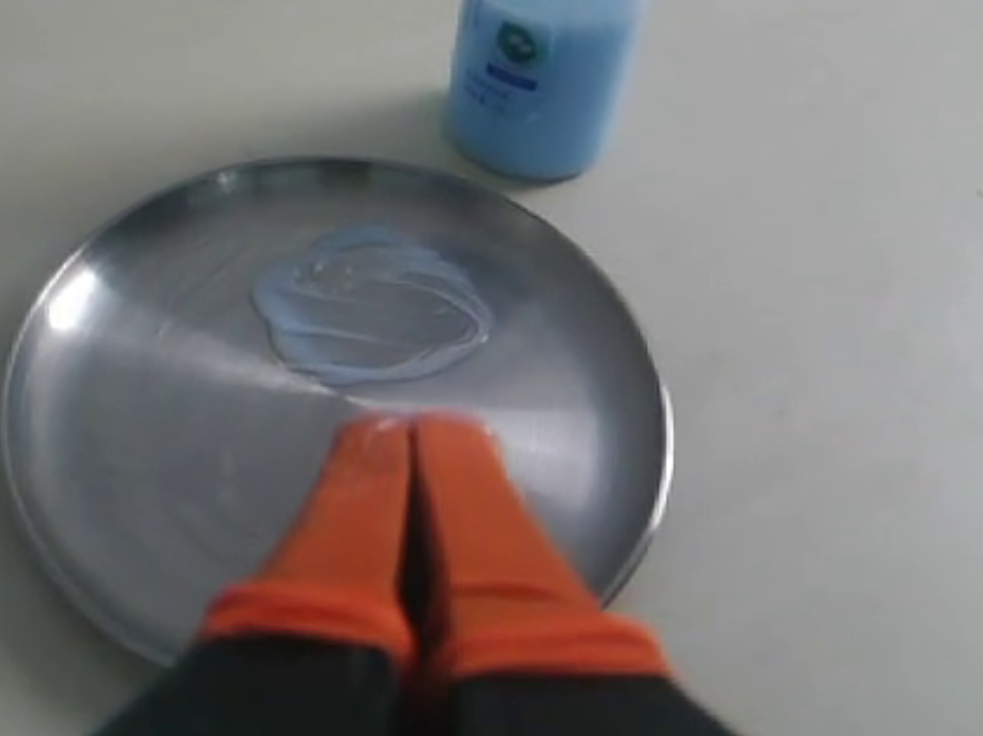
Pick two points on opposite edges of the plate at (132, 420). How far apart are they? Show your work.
Real size ≈ 25.5 cm
Opposite edges: (1, 442), (647, 351)
Apparent size = √((647 − 1)² + (442 − 351)²) = 652 px
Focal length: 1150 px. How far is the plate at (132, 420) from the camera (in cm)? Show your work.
Depth = focal length × real size ÷ apparent size = 1150 × 25.5 ÷ 652 = 45.0 cm
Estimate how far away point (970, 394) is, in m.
0.497
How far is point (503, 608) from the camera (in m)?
0.082
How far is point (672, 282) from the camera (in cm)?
53.0
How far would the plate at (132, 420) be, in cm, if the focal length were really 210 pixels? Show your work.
Depth = focal length × real size ÷ apparent size = 210 × 25.5 ÷ 652 = 8.2 cm
